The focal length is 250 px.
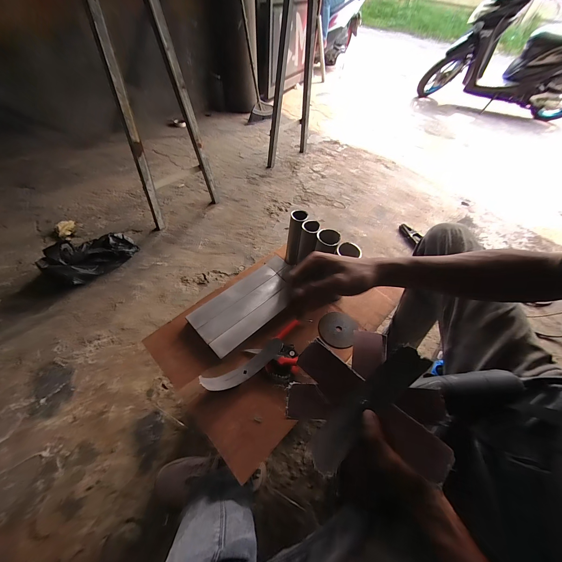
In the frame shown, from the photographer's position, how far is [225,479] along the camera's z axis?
524 millimetres

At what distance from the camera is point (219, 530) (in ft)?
1.190

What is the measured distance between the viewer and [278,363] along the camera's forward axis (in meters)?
0.573

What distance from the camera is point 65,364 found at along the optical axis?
823 millimetres

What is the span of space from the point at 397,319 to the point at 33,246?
5.113ft

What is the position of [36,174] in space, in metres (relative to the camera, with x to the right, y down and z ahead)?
(-1.410, -0.614, 1.424)

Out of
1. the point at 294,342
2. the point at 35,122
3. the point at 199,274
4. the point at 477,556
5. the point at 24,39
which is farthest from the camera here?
the point at 35,122

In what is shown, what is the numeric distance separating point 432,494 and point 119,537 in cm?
73.7

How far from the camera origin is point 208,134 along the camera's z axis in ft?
6.330

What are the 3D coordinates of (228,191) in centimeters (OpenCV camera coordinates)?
(-32.1, -54.9, 150.9)

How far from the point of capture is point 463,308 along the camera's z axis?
46.6 cm

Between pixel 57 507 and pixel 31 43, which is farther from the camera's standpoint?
pixel 31 43

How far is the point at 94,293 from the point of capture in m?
1.000

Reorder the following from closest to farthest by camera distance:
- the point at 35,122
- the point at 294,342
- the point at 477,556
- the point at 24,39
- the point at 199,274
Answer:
the point at 477,556 < the point at 294,342 < the point at 199,274 < the point at 24,39 < the point at 35,122

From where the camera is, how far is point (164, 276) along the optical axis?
1.075 m

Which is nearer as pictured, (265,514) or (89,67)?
(265,514)

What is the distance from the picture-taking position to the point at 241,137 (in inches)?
79.87

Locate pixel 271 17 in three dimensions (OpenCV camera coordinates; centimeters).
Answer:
(-7.8, -215.8, 202.2)

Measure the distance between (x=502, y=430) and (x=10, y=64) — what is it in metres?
2.485

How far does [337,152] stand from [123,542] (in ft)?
7.579

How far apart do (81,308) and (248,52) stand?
227.1 centimetres

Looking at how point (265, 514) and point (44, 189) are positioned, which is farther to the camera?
point (44, 189)

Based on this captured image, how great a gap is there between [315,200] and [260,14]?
5.539 ft
